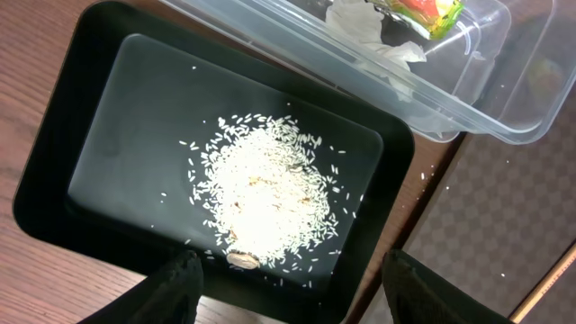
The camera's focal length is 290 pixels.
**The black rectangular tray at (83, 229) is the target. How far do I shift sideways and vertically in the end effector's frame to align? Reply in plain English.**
To center the black rectangular tray at (83, 229) on the tool axis, the gripper moves 0.176m to the left and 0.088m down.

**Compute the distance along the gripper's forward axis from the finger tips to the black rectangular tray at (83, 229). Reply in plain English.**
0.124m forward.

